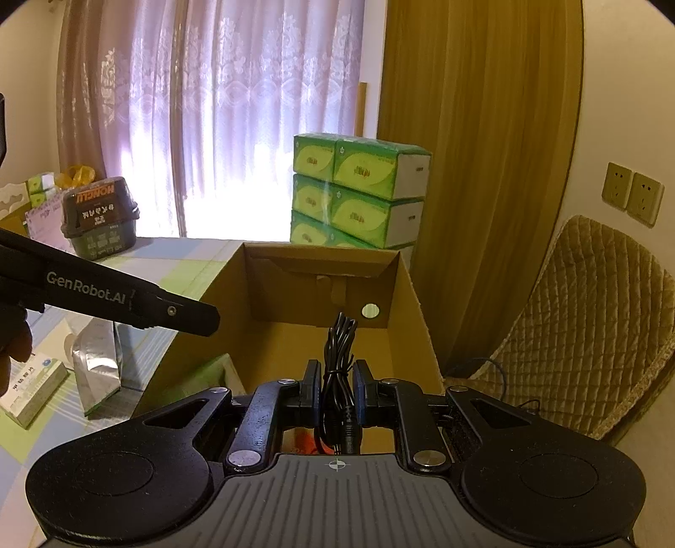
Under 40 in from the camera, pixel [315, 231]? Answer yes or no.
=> Yes.
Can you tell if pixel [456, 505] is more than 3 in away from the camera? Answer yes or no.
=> No.
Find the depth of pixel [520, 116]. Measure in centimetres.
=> Maybe 54.0 cm.
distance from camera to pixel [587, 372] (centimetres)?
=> 44.8 cm, roughly.
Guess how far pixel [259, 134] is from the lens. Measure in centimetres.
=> Around 133.9 cm.
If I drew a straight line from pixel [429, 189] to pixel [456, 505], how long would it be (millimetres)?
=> 684 mm
